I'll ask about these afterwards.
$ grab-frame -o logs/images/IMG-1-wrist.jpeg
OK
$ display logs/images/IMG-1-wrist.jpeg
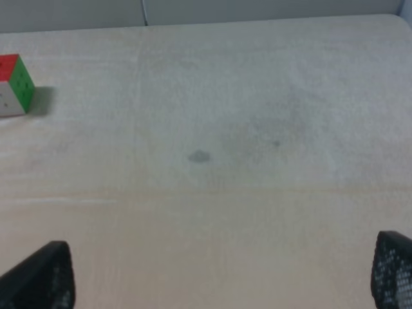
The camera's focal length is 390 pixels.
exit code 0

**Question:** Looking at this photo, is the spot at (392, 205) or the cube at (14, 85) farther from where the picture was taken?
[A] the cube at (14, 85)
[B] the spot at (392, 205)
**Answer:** A

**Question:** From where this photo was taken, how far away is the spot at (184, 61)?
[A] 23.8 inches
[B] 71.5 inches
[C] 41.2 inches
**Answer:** A

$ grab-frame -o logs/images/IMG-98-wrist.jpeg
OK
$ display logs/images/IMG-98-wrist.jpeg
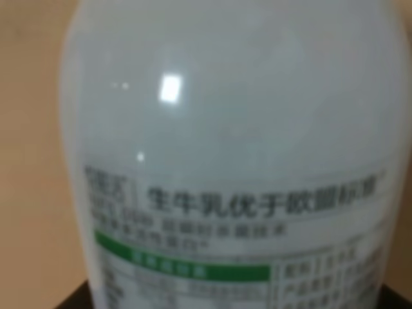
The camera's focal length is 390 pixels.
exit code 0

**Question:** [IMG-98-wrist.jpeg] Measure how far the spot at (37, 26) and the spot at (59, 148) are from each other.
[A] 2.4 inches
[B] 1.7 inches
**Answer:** A

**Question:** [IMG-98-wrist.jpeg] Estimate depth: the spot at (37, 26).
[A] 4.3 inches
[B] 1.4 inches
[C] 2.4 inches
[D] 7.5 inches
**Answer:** D

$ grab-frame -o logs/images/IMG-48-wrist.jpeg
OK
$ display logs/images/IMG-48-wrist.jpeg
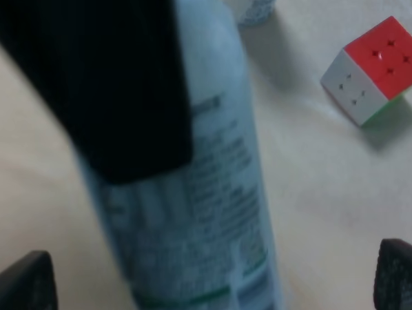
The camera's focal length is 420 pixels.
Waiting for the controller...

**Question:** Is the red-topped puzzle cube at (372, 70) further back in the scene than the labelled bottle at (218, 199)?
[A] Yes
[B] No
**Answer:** A

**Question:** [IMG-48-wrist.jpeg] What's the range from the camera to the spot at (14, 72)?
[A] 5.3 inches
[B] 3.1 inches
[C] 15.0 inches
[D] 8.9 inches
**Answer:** C

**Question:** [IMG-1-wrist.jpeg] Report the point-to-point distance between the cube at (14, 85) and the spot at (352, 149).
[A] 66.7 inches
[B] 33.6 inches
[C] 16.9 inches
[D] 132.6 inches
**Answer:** C

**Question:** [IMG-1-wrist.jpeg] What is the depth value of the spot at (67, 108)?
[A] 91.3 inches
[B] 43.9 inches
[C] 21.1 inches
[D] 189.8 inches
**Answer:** C

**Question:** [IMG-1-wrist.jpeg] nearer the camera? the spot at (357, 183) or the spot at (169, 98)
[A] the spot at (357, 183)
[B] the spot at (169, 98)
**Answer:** A

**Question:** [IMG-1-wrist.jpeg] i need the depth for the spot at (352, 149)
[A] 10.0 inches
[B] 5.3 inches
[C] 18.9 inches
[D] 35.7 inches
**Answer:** C

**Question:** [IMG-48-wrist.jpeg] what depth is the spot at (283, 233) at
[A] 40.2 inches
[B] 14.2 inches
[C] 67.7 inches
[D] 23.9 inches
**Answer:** B

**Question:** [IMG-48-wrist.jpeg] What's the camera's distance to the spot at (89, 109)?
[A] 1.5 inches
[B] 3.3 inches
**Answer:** B

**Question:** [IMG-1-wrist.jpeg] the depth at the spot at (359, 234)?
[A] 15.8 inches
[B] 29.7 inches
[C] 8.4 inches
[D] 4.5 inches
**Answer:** A

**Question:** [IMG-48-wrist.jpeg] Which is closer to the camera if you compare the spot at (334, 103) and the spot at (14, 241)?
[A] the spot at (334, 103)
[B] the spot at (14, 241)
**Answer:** B

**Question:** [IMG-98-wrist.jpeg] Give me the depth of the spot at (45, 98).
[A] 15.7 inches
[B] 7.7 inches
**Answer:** B

